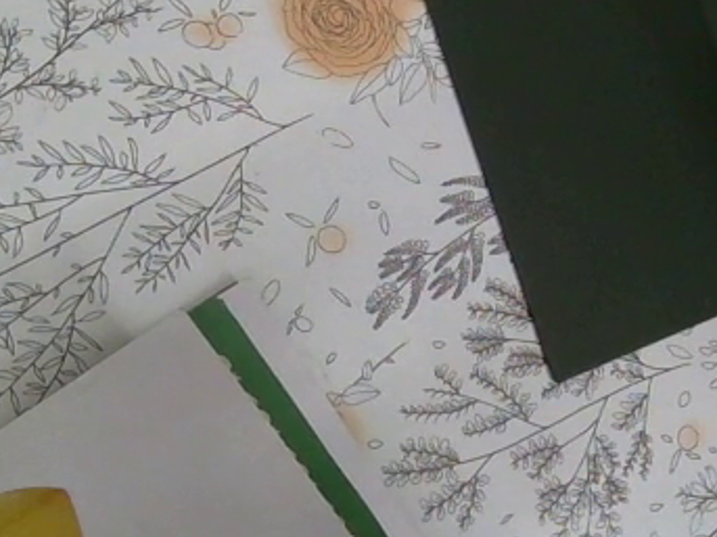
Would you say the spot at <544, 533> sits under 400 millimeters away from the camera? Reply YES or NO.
YES.
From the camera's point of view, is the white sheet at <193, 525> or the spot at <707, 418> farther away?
The spot at <707, 418>.
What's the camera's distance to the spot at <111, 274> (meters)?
Around 0.243 meters.
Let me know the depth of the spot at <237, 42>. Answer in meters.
Around 0.265 meters.
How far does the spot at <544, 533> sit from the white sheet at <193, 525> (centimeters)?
Around 12.0 centimeters.
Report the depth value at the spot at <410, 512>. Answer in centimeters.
Around 25.7 centimeters.
